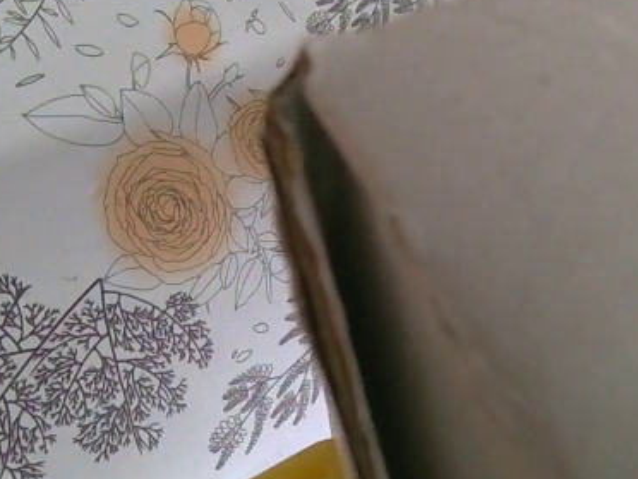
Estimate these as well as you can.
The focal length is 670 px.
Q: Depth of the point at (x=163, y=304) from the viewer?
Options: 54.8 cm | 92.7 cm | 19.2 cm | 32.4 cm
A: 19.2 cm
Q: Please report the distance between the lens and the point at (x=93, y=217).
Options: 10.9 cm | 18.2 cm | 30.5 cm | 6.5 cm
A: 18.2 cm
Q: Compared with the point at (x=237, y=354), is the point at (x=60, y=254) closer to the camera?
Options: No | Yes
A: Yes
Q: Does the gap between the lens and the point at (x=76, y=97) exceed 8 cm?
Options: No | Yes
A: Yes
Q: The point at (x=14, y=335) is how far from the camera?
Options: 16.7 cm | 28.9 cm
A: 16.7 cm
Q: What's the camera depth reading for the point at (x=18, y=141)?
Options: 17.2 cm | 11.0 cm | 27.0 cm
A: 17.2 cm
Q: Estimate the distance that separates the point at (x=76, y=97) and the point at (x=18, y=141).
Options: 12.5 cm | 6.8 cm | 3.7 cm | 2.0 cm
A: 2.0 cm
